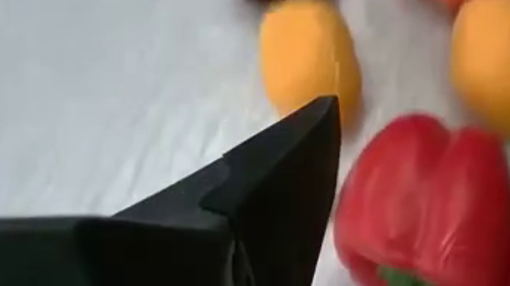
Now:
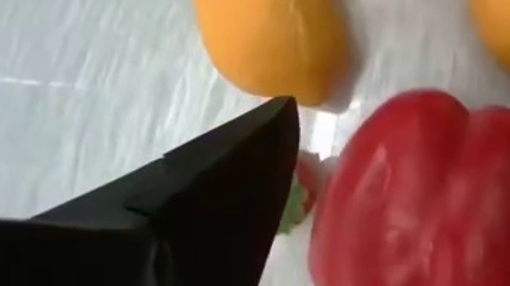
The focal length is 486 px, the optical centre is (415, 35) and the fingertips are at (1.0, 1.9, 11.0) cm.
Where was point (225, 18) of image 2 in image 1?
[281, 62]
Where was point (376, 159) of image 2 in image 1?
[384, 160]
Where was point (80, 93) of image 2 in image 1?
[149, 122]
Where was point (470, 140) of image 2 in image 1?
[452, 149]
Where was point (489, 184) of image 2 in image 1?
[466, 180]
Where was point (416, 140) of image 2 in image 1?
[414, 144]
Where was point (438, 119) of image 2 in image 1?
[429, 133]
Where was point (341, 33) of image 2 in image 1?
[358, 87]
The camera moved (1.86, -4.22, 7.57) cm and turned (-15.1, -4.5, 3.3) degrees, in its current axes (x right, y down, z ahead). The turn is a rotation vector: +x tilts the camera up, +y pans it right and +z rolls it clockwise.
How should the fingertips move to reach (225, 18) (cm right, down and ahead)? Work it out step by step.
Match in image 1: (281, 62)
Lens distortion: small
With the camera's turn undone = (281, 62) rotated by (15.1, 4.5, -3.3) degrees = (317, -60)
Parallax in x = 317 − 225 = 92 px
Pixels from centre = 317 − 415 = -98 px
Depth = (focal length × move right − pixels from centre × move ahead) ÷ parallax = (486 × 1.86 − (-98) × 7.57) ÷ 92 = (903.96 − (-741.86)) ÷ 92 = 1645.82 ÷ 92 = 17.9 cm
Right of the camera = (x − centre x) × depth ÷ focal length = (225 − 415) × 17.9 ÷ 486 = -7.0 cm
Down from the camera = (y − centre y) × depth ÷ focal length = (18 − 35) × 17.9 ÷ 486 = -0.6 cm
Offset = (right, down, depth) − fingertips = (-7.0, -0.6, 17.9) − (1.0, 1.9, 11.0) = (-8.0, -2.5, 6.9) cm
Would closing now pinch that exact spot? no
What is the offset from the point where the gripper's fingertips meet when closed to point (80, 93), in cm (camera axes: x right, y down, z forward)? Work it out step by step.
Match in image 1: (149, 122)
Lens distortion: small
With the camera's turn undone = (149, 122) rotated by (15.1, 4.5, -3.3) degrees = (202, 5)
Parallax in x = 202 − 80 = 122 px
Pixels from centre = 202 − 415 = -213 px
Depth = (focal length × move right − pixels from centre × move ahead) ÷ parallax = (486 × 1.86 − (-213) × 7.57) ÷ 122 = (903.96 − (-1612.41)) ÷ 122 = 2516.37 ÷ 122 = 20.6 cm
Right of the camera ≈ -14.4 cm
Down from the camera ≈ 2.5 cm
Offset = (right, down, depth) − fingertips = (-14.4, 2.5, 20.6) − (1.0, 1.9, 11.0) = (-15.4, 0.6, 9.6) cm
Would closing now pinch that exact spot? no
